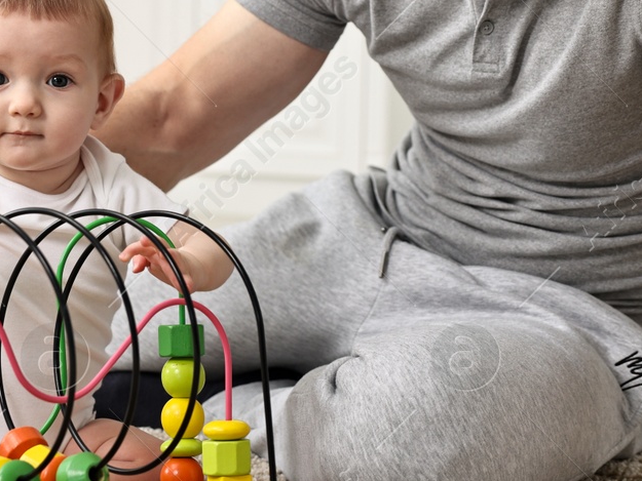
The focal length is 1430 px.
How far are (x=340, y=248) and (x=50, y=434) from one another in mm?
317

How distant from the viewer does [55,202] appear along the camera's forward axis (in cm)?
106

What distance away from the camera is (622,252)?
3.89 feet

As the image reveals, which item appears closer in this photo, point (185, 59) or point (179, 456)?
point (179, 456)

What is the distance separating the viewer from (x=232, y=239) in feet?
4.30

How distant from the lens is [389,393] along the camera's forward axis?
3.36ft

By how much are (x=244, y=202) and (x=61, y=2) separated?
192 cm

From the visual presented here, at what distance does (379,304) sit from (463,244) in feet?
0.30

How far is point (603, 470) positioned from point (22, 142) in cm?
55

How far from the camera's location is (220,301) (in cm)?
128

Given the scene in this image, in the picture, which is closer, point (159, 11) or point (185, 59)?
point (185, 59)

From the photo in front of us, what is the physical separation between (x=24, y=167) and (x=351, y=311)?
1.09 ft

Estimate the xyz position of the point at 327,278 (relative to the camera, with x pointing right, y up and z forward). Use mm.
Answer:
(5, -33, 1250)

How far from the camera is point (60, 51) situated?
3.28 feet

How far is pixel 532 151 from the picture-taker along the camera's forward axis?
1.16 metres

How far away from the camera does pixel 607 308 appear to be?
1.16 metres

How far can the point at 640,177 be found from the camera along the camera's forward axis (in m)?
1.18

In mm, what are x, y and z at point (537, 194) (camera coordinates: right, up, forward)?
(180, 39, 1195)

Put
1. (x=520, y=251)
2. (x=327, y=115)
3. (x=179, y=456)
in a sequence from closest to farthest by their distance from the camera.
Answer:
(x=179, y=456)
(x=520, y=251)
(x=327, y=115)

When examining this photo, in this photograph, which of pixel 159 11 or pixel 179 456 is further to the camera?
pixel 159 11

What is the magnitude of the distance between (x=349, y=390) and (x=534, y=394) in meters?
0.13

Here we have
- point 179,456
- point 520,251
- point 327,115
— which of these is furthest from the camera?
point 327,115

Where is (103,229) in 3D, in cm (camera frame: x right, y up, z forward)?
(-16, 1, 104)
